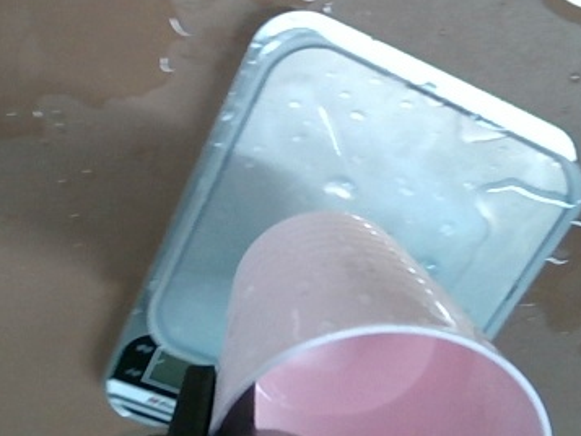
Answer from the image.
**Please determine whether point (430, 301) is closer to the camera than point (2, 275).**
yes

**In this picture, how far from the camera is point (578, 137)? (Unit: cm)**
29 cm

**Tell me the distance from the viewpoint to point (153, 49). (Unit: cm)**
25 cm

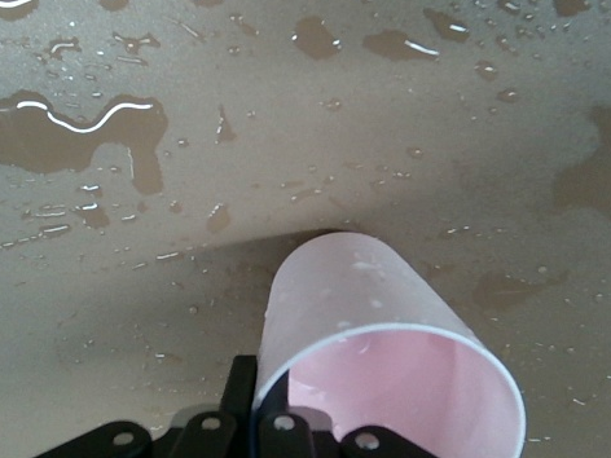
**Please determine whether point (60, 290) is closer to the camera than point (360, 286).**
no

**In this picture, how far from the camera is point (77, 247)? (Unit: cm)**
20 cm

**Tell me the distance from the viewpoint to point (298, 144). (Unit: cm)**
19 cm

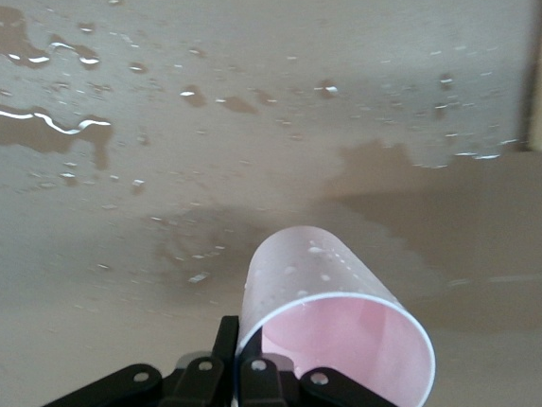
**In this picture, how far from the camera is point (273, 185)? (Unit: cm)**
27 cm

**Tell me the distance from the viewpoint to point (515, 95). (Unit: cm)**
26 cm

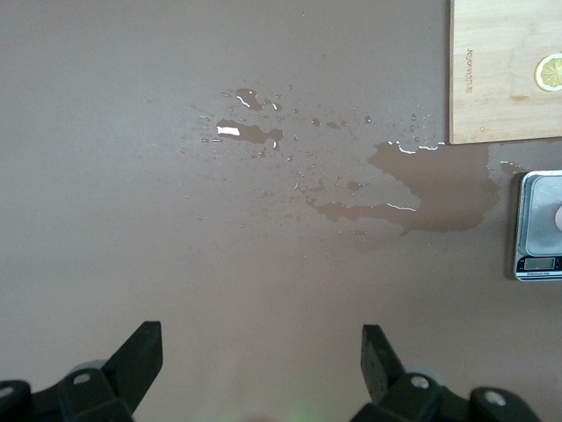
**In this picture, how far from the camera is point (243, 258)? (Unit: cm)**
64 cm

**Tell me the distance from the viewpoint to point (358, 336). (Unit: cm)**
67 cm

